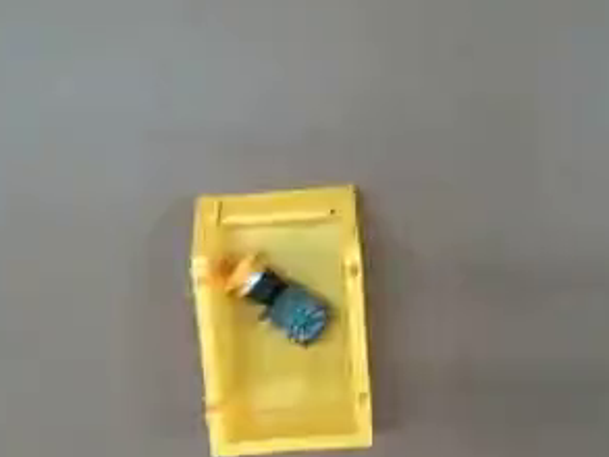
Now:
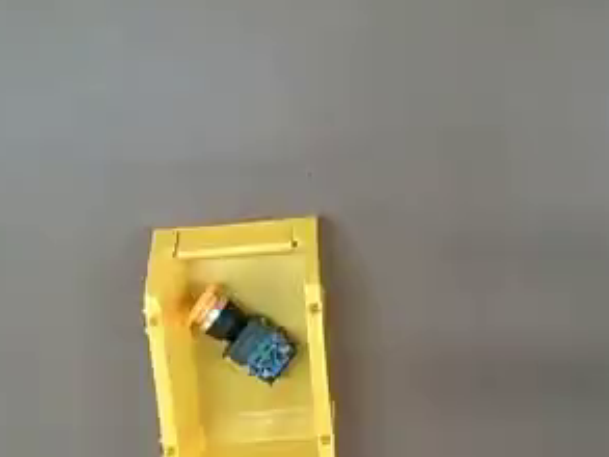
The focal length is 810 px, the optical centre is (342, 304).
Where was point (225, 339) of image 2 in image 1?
[264, 304]
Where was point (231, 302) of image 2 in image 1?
[270, 269]
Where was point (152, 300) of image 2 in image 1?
[200, 260]
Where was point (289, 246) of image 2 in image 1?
[327, 214]
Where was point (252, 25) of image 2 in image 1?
[293, 4]
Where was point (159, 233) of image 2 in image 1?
[202, 201]
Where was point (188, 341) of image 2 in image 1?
[227, 305]
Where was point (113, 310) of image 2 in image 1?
[155, 276]
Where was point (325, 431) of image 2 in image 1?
[362, 389]
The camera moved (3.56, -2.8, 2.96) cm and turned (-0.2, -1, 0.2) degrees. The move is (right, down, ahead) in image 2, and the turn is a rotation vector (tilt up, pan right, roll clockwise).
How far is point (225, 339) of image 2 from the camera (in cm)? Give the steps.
In image 1: (264, 304)
Lens distortion: small
With the camera's turn undone = (264, 304) rotated by (0.2, 1, -0.2) degrees = (278, 301)
Disparity in x = 278 − 225 = 53 px
Pixels from centre = 278 − 342 = -64 px
Depth = (focal length × move right − pixels from centre × move ahead) / disparity = (810 × 3.56 − (-64) × 2.96) / 53 = (2883.6 − (-189.44)) / 53 = 3073.04 / 53 = 58.0 cm
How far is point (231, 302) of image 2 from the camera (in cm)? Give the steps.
In image 1: (270, 269)
Lens distortion: small
With the camera's turn undone = (270, 269) rotated by (0.2, 1, -0.2) degrees = (284, 266)
Disparity in x = 284 − 231 = 53 px
Pixels from centre = 284 − 342 = -58 px
Depth = (focal length × move right − pixels from centre × move ahead) / disparity = (810 × 3.56 − (-58) × 2.96) / 53 = (2883.6 − (-171.68)) / 53 = 3055.28 / 53 = 57.6 cm
